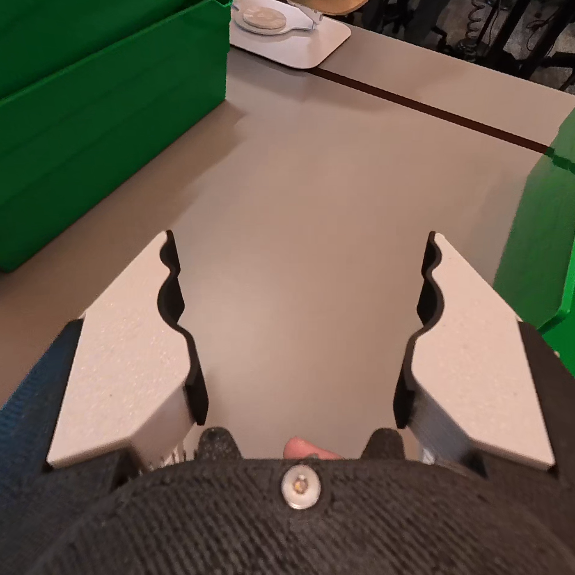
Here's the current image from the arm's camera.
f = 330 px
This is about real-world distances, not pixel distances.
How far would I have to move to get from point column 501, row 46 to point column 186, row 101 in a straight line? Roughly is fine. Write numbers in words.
one hundred eighty-seven centimetres

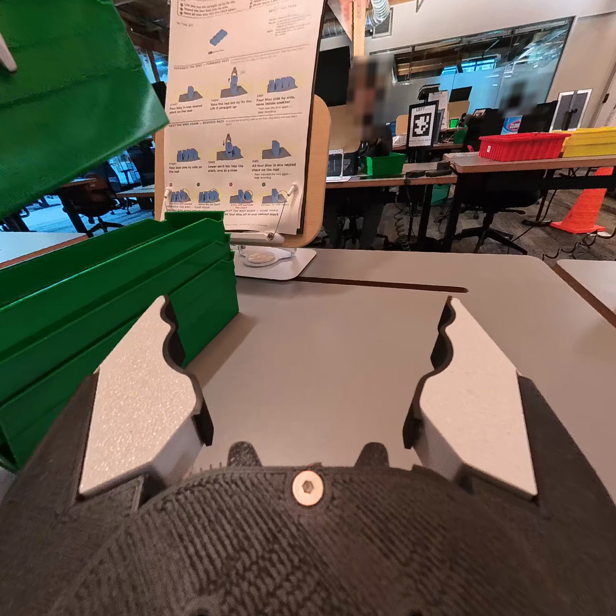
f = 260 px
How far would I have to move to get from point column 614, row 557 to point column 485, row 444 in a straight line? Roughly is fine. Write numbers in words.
two centimetres

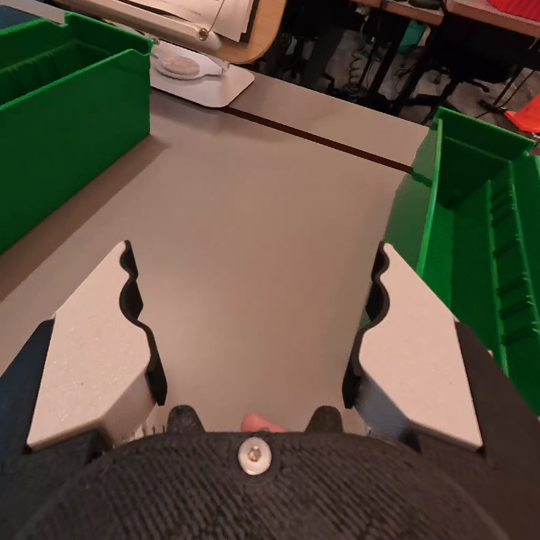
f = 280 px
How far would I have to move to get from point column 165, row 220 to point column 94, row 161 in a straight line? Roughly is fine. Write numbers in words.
ten centimetres

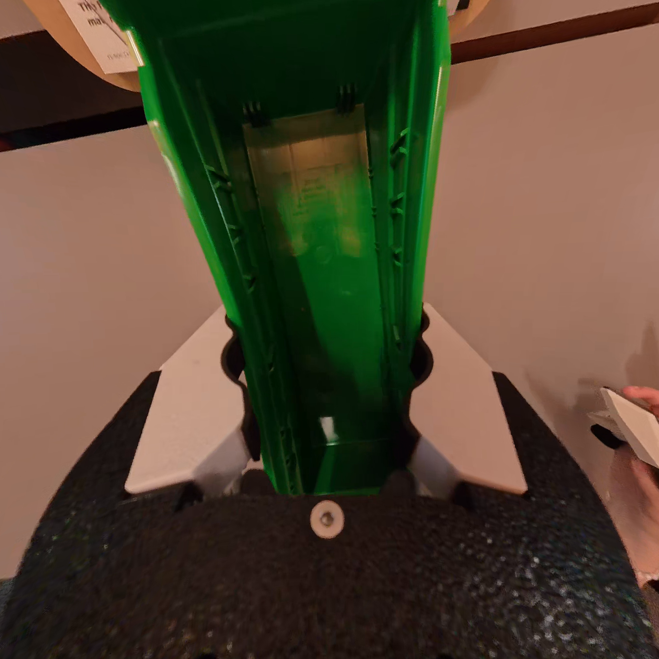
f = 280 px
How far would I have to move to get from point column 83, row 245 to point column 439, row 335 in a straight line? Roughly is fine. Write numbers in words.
forty-four centimetres

